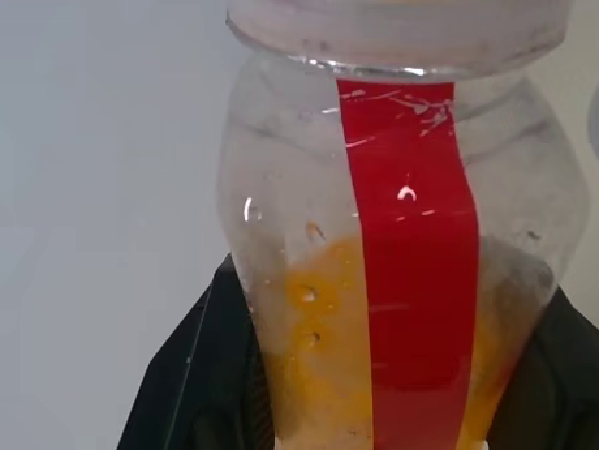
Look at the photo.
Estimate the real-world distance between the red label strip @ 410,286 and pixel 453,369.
They're about 11 millimeters apart.
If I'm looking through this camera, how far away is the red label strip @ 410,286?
I'd say 63 millimeters.
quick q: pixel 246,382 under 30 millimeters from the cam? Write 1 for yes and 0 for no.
0
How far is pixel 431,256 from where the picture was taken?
The depth is 64 millimeters.
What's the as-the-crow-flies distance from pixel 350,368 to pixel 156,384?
That's roughly 23 millimeters.
